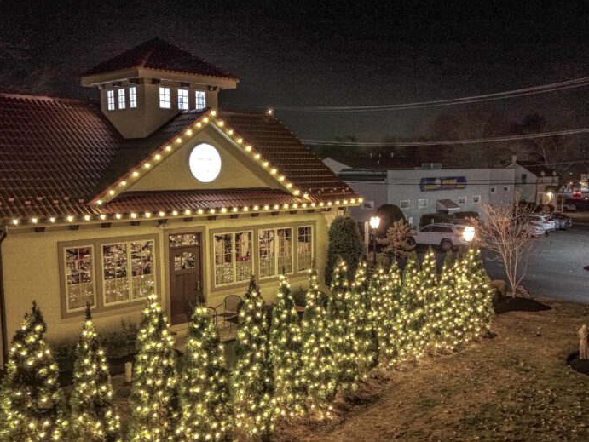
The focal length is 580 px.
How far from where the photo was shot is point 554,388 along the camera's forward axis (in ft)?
36.8

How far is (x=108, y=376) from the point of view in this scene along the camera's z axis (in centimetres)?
779

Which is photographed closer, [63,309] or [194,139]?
[63,309]

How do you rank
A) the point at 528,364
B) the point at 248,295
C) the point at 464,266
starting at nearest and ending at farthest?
the point at 248,295
the point at 528,364
the point at 464,266

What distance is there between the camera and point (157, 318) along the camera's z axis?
839cm

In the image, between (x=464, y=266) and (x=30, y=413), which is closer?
(x=30, y=413)

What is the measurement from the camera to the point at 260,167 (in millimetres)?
18182

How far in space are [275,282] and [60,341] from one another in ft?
23.1

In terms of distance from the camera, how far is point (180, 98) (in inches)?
743

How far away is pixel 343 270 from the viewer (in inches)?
480

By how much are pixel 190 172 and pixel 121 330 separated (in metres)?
4.83

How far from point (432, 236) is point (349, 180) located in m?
10.8

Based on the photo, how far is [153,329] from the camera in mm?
8272

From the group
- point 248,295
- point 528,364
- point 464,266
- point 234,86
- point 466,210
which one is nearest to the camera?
point 248,295

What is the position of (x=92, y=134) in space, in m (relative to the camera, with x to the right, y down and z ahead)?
(-5.97, -2.56, 17.59)

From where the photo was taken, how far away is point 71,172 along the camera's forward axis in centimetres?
1545

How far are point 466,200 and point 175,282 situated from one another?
37.8 metres

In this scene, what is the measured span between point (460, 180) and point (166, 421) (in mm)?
42946

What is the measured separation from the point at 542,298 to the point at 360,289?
1116 centimetres

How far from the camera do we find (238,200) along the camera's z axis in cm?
1740

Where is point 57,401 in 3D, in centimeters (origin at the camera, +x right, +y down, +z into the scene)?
(-289, 221, 708)

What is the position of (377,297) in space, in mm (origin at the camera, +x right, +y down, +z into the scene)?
(1794, 1662, 12394)

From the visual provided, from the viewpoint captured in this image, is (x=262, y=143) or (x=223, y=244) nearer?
(x=223, y=244)
